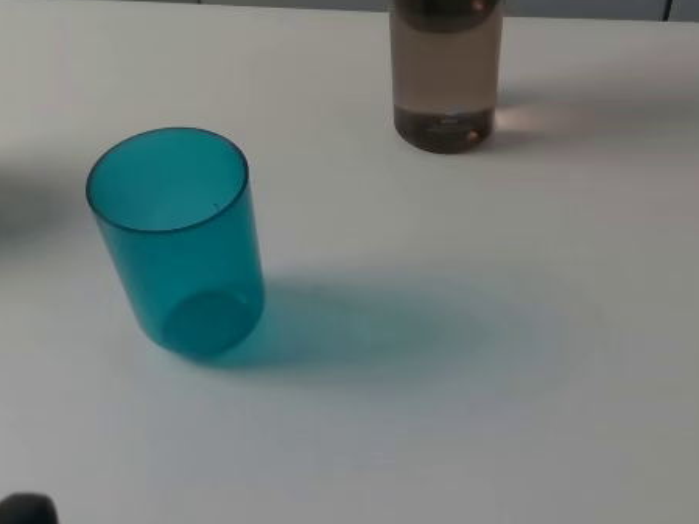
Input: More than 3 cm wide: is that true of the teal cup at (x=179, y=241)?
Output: yes
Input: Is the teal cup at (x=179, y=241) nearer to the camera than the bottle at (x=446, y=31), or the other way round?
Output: the teal cup
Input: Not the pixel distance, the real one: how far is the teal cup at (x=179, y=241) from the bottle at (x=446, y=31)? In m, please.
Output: approx. 0.203 m
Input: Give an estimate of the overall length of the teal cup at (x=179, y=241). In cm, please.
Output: approx. 11.1 cm
